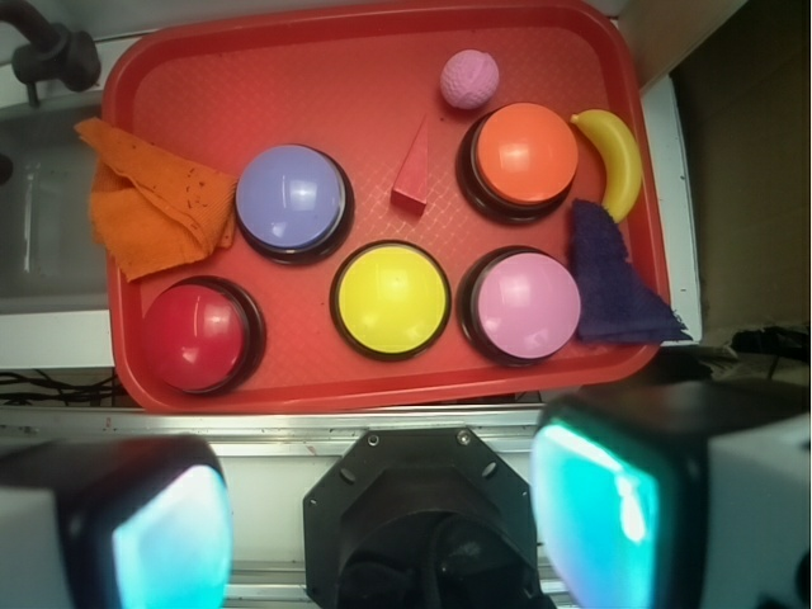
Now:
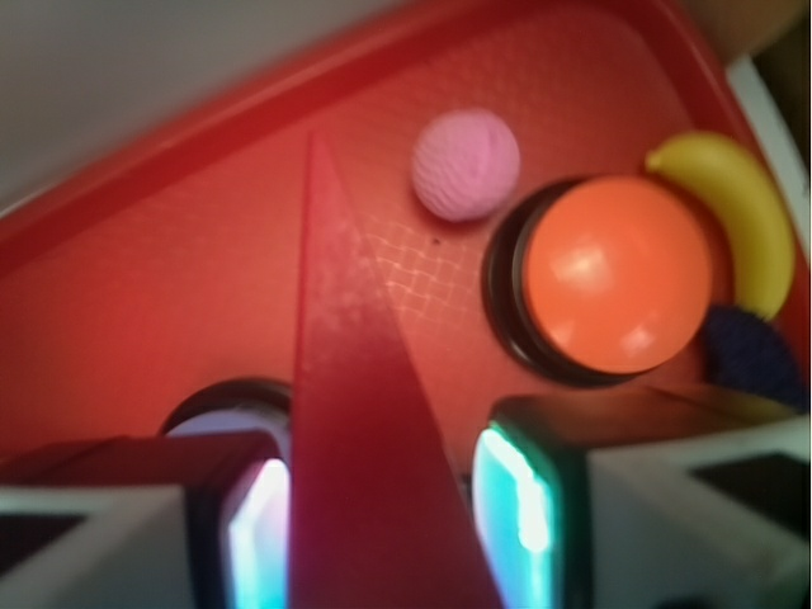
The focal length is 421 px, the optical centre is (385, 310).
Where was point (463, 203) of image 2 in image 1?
[461, 92]
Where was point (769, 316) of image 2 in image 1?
[616, 217]
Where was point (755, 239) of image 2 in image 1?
[618, 172]
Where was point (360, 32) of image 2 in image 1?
[441, 0]
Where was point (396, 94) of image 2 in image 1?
[449, 40]
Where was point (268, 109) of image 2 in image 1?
[378, 22]
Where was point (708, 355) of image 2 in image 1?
[573, 231]
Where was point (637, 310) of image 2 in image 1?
[529, 168]
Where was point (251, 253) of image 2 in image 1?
[341, 92]
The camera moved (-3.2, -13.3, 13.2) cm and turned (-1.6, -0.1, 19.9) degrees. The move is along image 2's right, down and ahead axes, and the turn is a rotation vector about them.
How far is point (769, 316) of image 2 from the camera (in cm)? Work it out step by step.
In image 1: (616, 217)
Lens distortion: too large to triangulate
Depth: about 16.8 cm
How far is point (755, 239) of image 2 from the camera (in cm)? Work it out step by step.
In image 1: (618, 172)
Lens distortion: too large to triangulate
Depth: about 16.6 cm
